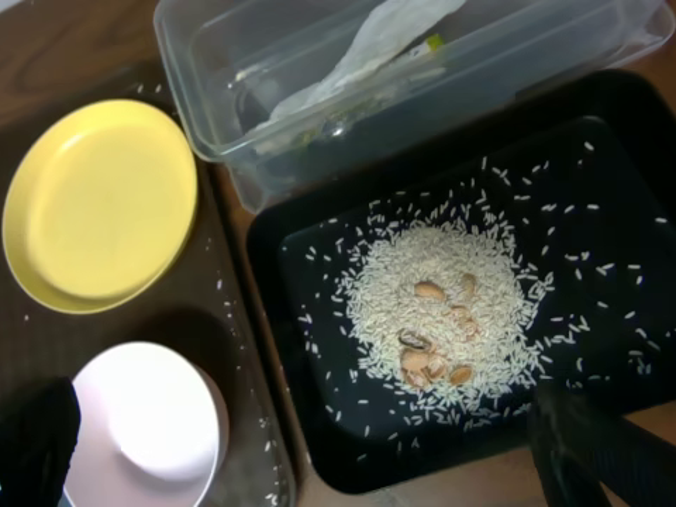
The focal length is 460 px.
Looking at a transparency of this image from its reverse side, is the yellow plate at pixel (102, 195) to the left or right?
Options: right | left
right
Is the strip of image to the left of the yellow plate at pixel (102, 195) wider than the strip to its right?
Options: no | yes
no
